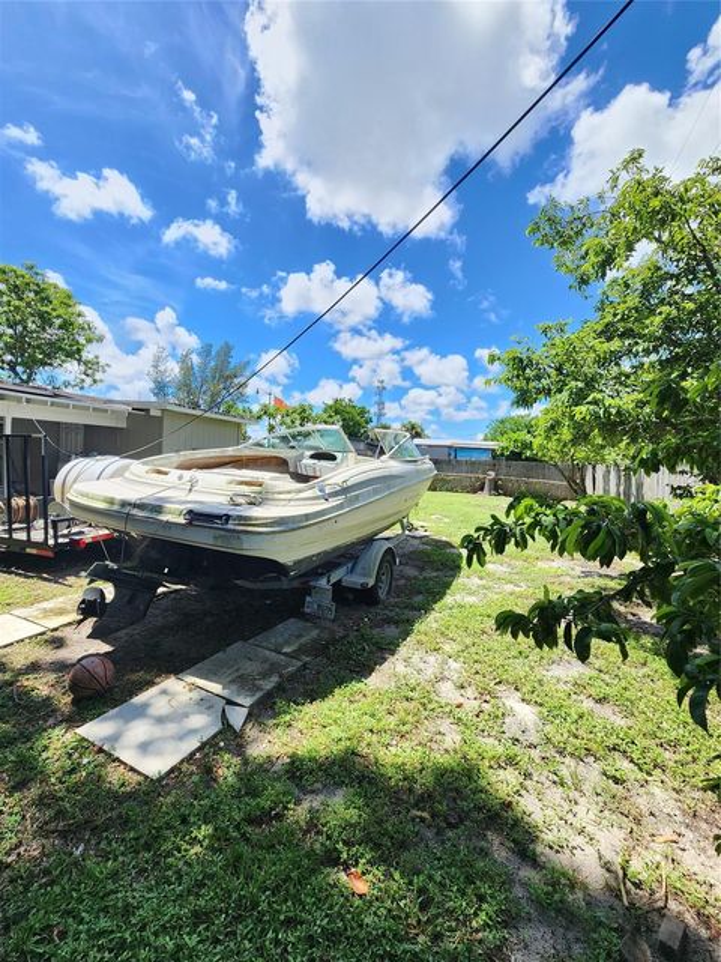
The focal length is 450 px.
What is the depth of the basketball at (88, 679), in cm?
292.4
